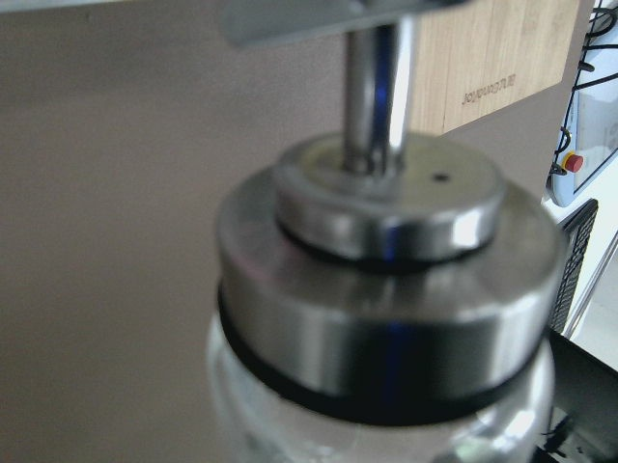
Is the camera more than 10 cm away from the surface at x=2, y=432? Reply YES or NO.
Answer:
YES
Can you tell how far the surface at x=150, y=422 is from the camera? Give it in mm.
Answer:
339 mm
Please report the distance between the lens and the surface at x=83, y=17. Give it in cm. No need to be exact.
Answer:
20 cm
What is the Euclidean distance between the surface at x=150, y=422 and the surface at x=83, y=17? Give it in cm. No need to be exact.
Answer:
28 cm
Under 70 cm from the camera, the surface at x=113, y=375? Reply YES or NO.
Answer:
YES
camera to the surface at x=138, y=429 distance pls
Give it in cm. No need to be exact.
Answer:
34 cm
